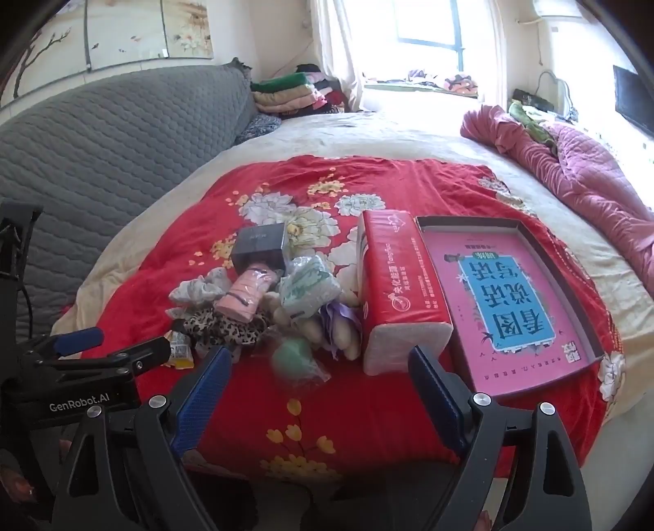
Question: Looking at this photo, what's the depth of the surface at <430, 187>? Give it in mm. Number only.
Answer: 532

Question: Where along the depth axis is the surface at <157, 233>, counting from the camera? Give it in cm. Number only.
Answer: 52.6

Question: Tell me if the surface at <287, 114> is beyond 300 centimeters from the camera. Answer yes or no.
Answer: No

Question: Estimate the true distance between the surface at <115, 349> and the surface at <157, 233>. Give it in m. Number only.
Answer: 0.340

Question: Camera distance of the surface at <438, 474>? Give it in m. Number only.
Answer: 0.164

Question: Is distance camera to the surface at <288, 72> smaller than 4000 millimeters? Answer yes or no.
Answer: Yes

